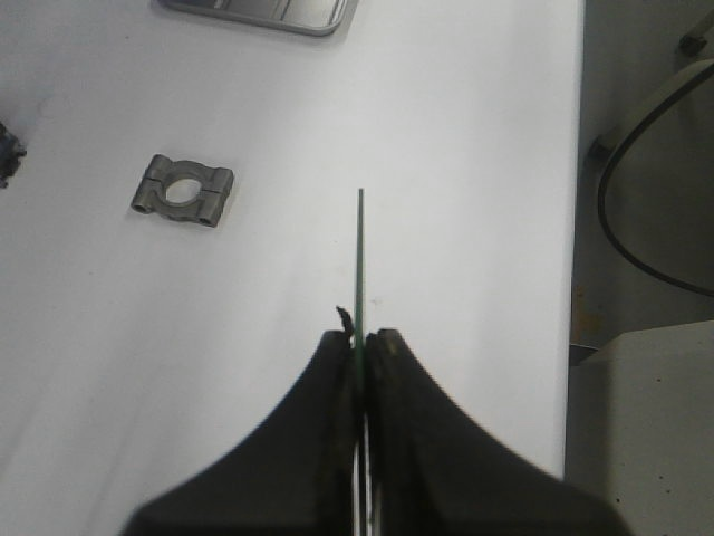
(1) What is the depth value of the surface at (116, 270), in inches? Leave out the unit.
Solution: 13.0
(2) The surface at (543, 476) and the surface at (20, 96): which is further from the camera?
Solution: surface at (20, 96)
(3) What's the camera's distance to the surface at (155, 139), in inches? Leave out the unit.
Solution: 14.7
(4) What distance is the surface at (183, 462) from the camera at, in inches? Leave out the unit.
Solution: 11.3
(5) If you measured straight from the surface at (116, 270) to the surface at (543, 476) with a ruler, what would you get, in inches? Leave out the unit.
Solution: 12.4
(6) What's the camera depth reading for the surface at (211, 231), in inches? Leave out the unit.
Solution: 13.5
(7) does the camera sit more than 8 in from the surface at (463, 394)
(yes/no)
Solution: Yes
